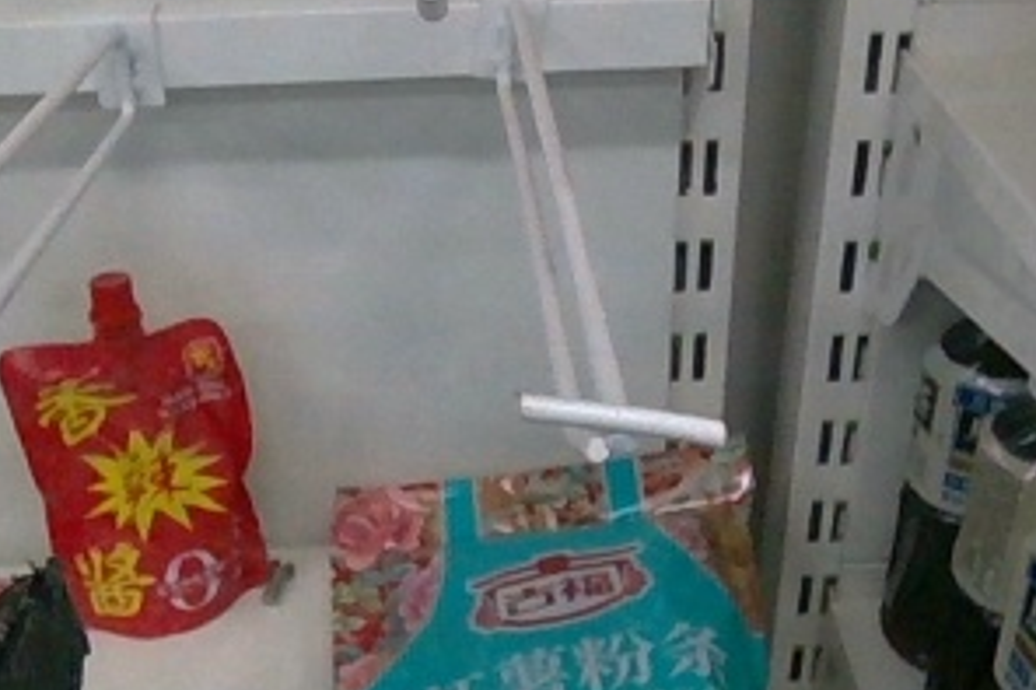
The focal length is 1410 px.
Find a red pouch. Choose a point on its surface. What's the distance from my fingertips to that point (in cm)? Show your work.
Where the fingertips would meet: pixel (640, 633), depth ≈ 10.0 cm
Red pouch: pixel (127, 418), depth ≈ 59.4 cm
Forward = object depth - fingertip depth = 59.4 - 10.0 = 49.4 cm
Right of the fingertips ≈ -17.4 cm
Down from the fingertips ≈ 2.1 cm
Total distance = sqrt(forward^2 + right^2 + down^2) = sqrt(49.4^2 + (-17.4)^2 + 2.1^2) = 52.4 cm
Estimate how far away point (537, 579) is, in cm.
60.7
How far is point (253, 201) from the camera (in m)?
0.603
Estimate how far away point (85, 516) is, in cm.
60.8
